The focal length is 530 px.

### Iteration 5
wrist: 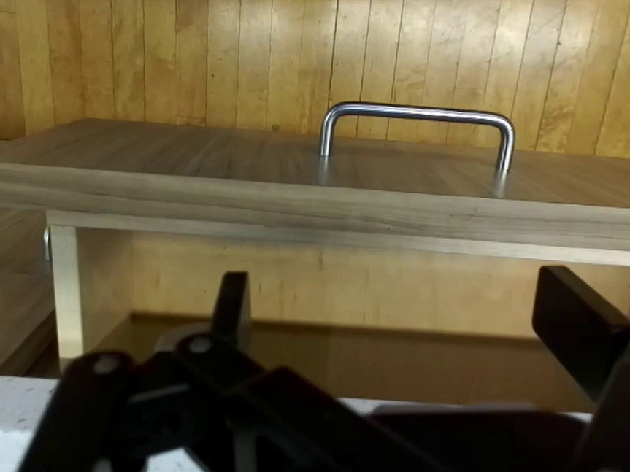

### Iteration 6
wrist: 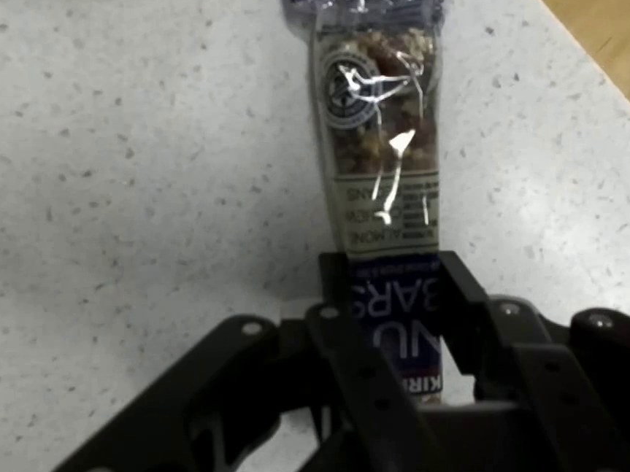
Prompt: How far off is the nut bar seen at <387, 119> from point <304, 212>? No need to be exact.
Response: Somewhere around 42 mm.

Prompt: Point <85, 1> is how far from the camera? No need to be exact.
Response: Around 152 mm.

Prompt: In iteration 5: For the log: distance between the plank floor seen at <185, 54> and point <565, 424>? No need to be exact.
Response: Estimated: 992 mm.

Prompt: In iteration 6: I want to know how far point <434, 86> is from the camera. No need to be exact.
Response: Maybe 147 mm.

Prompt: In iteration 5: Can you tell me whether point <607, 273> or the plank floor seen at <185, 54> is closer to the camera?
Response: point <607, 273>

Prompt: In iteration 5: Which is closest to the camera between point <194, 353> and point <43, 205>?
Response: Should be point <194, 353>.

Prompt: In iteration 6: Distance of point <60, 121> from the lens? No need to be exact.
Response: Looks like 158 mm.

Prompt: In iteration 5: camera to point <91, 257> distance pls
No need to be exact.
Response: I'd say 276 mm.

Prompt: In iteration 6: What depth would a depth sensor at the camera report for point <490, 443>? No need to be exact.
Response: Roughly 87 mm from the viewpoint.

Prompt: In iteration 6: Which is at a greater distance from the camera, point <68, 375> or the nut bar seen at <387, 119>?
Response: Point <68, 375> is further.

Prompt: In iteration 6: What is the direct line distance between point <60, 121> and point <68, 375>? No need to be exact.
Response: About 83 mm, straight-line.

